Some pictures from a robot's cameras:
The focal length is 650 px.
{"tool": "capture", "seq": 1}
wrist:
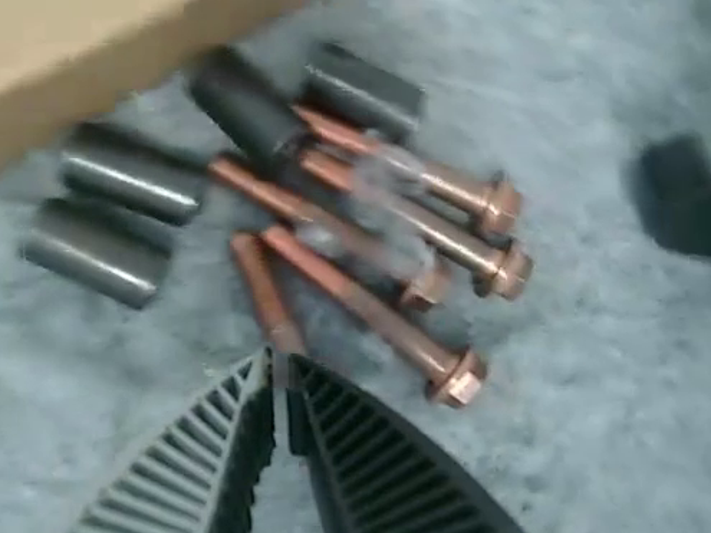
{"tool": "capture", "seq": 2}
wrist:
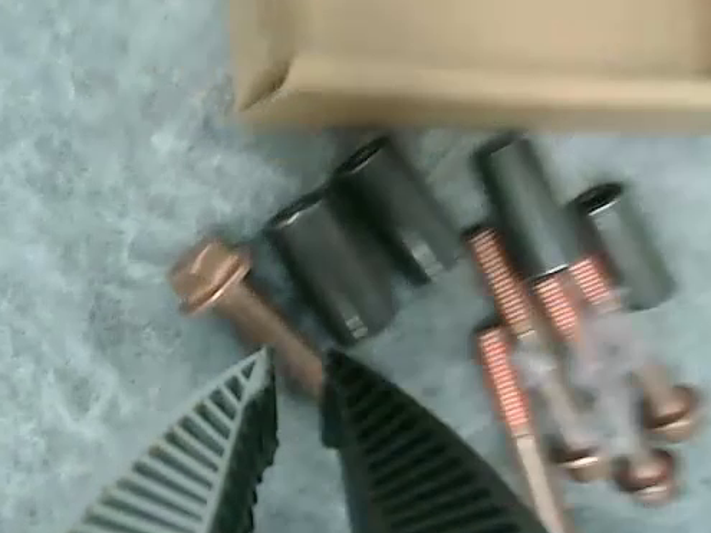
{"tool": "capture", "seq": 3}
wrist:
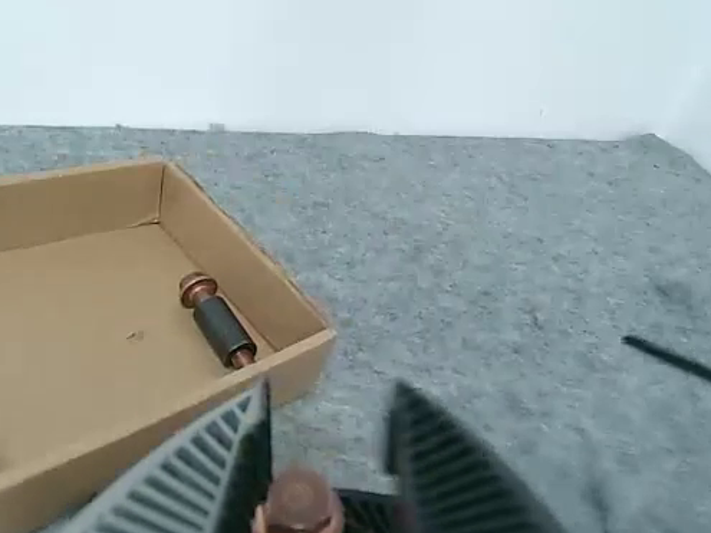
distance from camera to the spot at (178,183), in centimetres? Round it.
About 38 cm.
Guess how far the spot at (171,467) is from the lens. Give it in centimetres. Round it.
Roughly 9 cm.
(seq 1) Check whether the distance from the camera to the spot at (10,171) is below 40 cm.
yes
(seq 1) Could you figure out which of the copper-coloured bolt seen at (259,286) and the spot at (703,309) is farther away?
The farther one is the spot at (703,309).
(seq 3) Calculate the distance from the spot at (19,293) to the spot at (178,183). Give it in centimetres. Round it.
10 cm
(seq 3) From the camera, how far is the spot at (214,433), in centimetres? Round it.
I'd estimate 11 cm.
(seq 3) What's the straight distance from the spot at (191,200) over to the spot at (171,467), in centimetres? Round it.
Approximately 30 cm.
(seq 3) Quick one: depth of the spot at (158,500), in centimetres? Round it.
The camera is 9 cm from the spot at (158,500).
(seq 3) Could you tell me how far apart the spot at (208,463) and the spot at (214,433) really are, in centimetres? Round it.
About 1 cm, straight-line.
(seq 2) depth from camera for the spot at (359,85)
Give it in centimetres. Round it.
Around 12 cm.
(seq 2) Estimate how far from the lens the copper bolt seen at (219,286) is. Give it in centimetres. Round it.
13 cm or so.
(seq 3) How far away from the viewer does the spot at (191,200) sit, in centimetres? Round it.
Somewhere near 37 cm.
